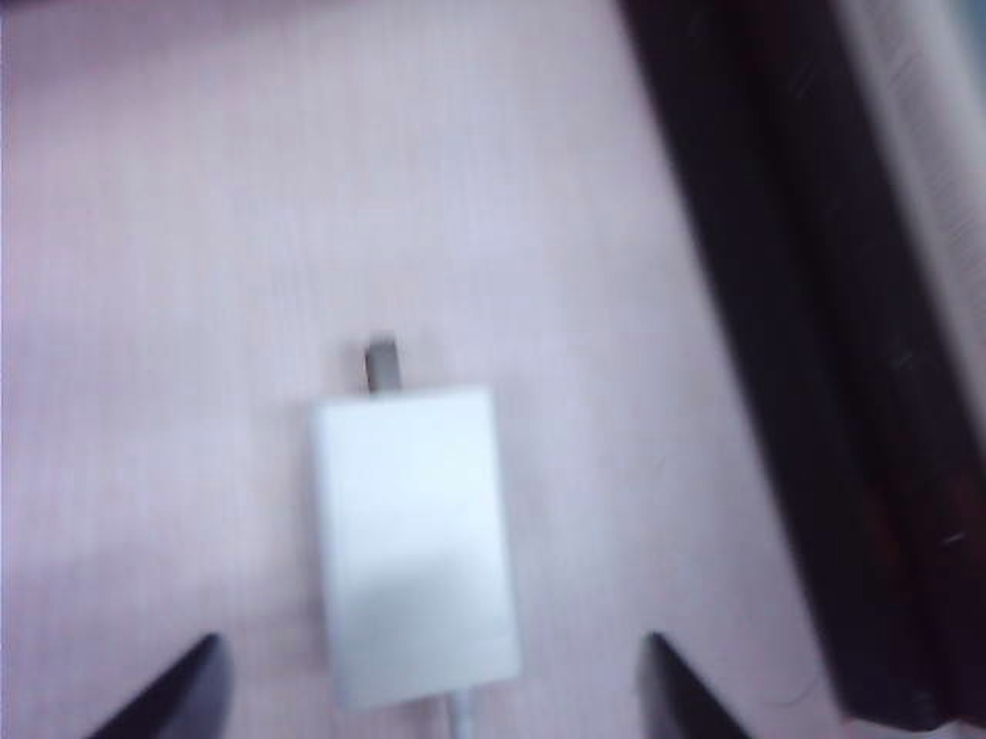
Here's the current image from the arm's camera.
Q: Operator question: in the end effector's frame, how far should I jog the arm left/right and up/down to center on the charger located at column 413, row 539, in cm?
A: left 1.2 / down 3.3
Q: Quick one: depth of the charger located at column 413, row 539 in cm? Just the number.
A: 15.6
